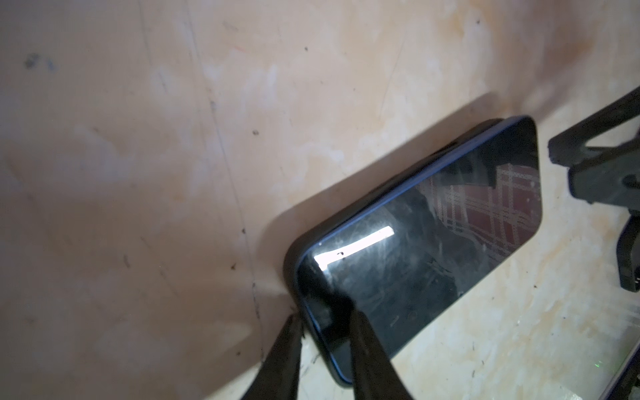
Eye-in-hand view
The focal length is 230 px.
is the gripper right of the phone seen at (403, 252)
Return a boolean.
False
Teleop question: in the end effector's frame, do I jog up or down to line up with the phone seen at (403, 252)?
Up
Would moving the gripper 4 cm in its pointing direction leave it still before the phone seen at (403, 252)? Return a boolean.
False
